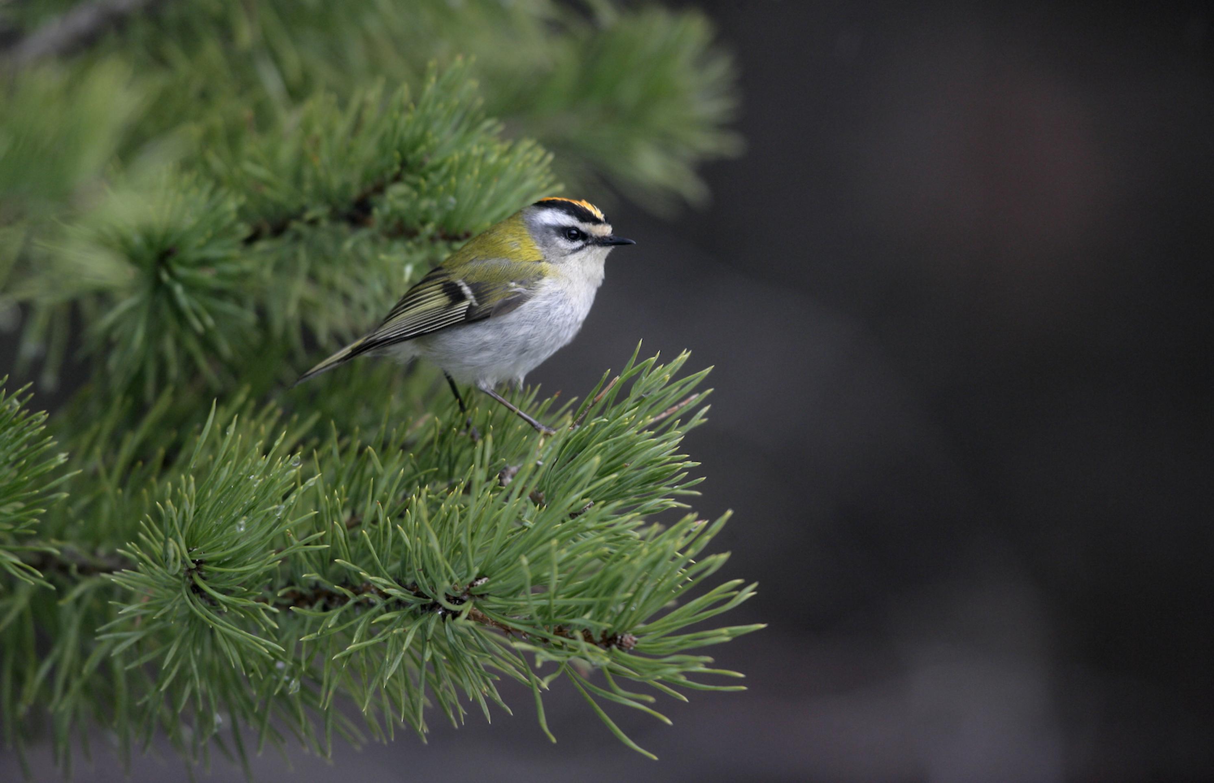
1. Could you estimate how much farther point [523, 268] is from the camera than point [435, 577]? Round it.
Approximately 12 cm.
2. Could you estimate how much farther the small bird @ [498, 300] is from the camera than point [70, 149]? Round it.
Approximately 7 cm.
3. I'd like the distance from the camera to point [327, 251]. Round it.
Maybe 23 cm.
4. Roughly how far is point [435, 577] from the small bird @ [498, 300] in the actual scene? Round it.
12 cm
